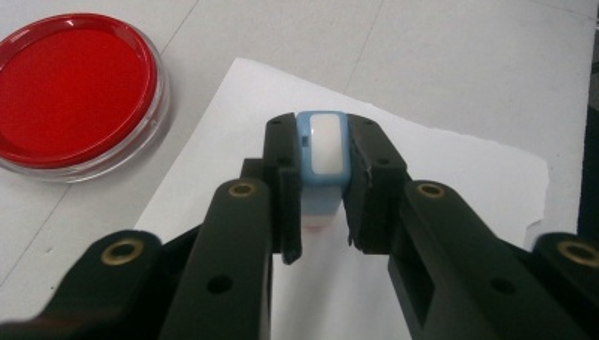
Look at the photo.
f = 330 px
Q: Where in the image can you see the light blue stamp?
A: (321, 153)
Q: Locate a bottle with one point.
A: Can't see any bottle.
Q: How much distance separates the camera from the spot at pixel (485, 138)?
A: 145 mm.
